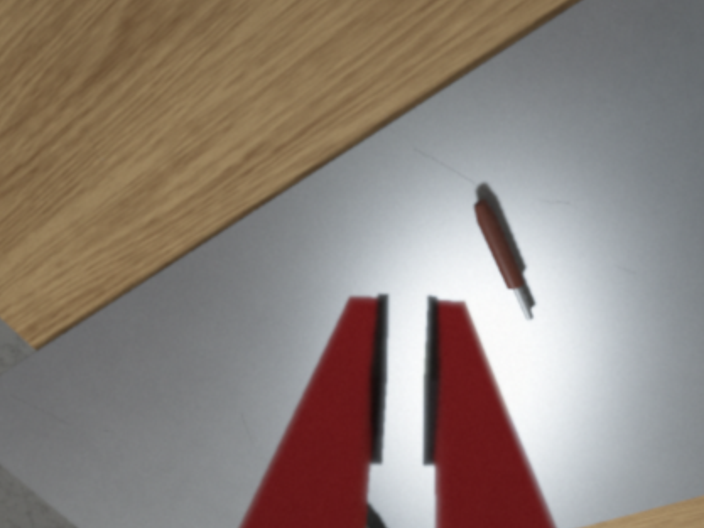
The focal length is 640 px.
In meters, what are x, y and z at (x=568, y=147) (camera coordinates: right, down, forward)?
(0.077, -0.041, 0.221)

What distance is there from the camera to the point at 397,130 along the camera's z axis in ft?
0.774

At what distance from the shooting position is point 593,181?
22.5 centimetres

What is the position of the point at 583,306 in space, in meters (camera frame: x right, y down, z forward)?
(0.094, 0.017, 0.253)

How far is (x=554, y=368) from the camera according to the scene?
0.273 m

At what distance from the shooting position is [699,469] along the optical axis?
0.280m

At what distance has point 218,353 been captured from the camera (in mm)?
322

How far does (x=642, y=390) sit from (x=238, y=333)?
7.27 inches

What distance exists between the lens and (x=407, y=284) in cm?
27.0

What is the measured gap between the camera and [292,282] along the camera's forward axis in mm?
286

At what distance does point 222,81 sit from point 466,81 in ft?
0.305

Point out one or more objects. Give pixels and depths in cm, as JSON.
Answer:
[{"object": "plug", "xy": [502, 253], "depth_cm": 24.2}]

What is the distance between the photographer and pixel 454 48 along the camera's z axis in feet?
0.712
